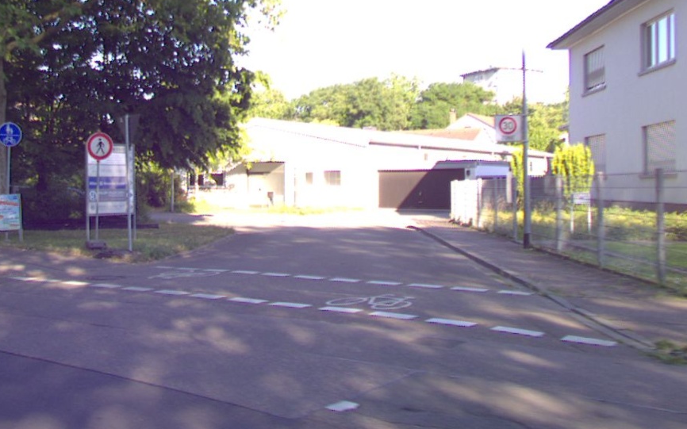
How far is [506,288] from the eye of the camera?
11295 millimetres

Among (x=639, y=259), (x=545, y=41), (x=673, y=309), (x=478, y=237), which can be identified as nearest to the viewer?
(x=673, y=309)

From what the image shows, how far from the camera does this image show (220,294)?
10548 mm

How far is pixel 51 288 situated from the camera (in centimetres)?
1124

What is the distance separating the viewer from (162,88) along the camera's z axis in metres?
26.0

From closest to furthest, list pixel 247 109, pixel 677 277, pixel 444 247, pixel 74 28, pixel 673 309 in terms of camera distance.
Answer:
pixel 673 309, pixel 677 277, pixel 444 247, pixel 74 28, pixel 247 109

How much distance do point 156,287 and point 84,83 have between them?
1812 cm

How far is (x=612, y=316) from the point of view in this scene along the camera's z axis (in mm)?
9121

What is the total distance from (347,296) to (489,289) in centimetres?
204

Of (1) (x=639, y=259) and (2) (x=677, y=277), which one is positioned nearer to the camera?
(2) (x=677, y=277)

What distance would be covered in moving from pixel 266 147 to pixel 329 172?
3.69 m

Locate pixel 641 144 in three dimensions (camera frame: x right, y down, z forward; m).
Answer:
(9.01, -2.15, 26.30)

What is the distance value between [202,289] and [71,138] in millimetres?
16296

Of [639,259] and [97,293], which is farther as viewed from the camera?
[639,259]

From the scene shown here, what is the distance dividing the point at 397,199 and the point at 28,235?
77.7 feet

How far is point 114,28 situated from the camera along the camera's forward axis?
23.3 m

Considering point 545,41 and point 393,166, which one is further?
point 393,166

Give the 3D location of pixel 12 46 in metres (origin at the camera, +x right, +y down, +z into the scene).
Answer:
(-9.39, -4.65, 21.18)

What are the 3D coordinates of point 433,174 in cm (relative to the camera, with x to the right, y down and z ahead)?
(436, -202, 4124)

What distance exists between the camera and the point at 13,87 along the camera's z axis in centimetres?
2415

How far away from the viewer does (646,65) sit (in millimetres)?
26091

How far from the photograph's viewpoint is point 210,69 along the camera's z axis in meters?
27.2

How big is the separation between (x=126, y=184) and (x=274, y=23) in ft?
25.7
